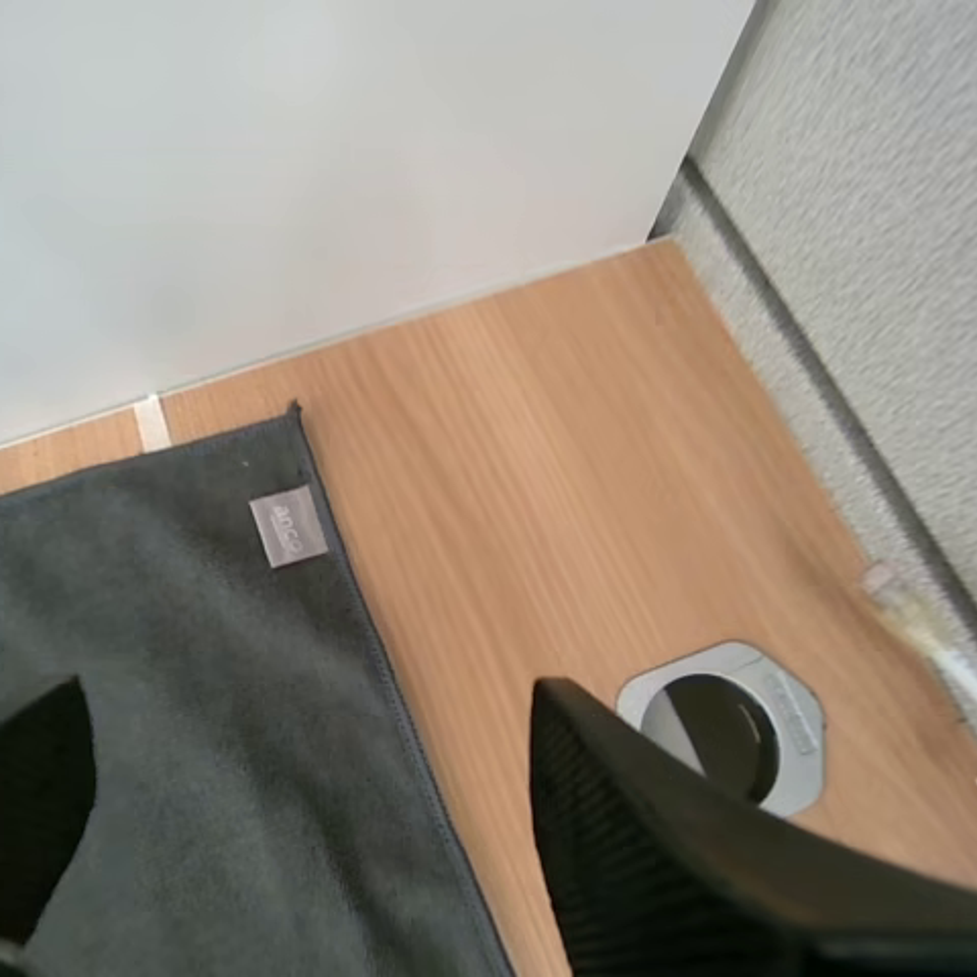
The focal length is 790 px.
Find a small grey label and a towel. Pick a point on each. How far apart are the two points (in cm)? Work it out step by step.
Small grey label: pixel (283, 530), depth ~ 33.2 cm
Towel: pixel (149, 652), depth ~ 31.5 cm
Gap in the image plane ~ 7.1 cm
Depth gap = 33.2 - 31.5 = 1.7 cm
Distance = sqrt(gap in the image plane**2 + depth gap**2) = sqrt(7.1**2 + 1.7**2) = 7.3 cm
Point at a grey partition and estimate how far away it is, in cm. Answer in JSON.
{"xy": [904, 263], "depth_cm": 27.9}
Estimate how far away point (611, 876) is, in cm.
8.2
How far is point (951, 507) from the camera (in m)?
0.30
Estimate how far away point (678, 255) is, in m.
0.38
